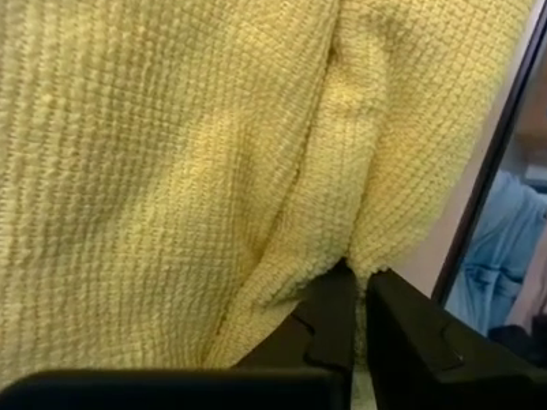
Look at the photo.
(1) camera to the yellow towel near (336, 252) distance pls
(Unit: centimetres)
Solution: The yellow towel near (336, 252) sits about 9.6 centimetres away.
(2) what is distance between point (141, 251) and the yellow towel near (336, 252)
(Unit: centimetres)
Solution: Just about 4.0 centimetres.
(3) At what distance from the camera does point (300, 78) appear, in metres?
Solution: Somewhere near 0.092 metres.
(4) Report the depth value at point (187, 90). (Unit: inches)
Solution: Depth: 3.3 inches.
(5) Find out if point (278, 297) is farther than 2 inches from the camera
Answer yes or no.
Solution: Yes
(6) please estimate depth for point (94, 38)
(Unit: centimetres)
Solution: Its depth is about 6.9 centimetres.
